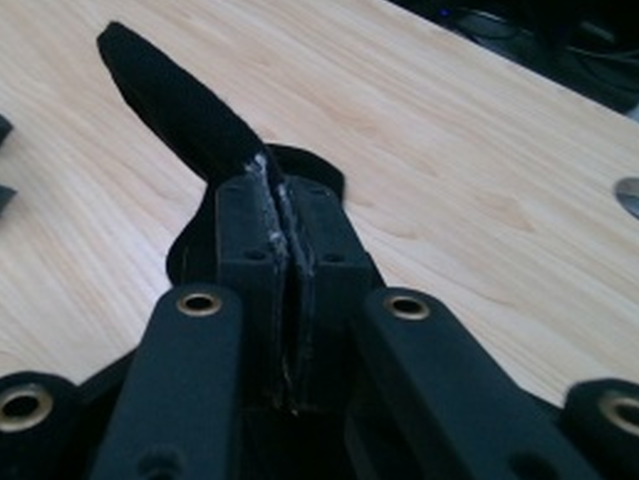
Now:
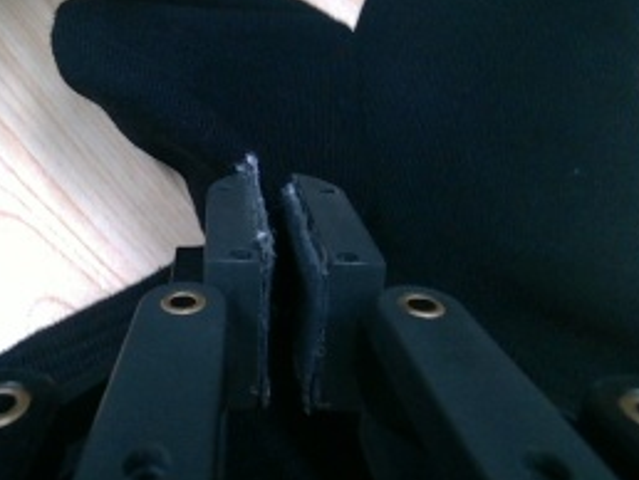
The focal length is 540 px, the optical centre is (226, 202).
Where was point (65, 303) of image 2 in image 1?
hidden
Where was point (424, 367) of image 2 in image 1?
on the gripper
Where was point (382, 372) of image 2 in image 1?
on the gripper
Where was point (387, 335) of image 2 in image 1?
on the gripper
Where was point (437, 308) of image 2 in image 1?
on the gripper
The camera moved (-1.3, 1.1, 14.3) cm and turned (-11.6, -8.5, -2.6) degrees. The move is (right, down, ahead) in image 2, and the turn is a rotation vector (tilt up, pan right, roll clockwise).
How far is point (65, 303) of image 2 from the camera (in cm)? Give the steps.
Same point in image 1: hidden, so can't triangulate
Estimated depth ~ 12.7 cm
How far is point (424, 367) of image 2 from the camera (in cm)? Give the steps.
Same point in image 1: it moves with the camera, so can't triangulate
Estimated depth ~ 5.9 cm
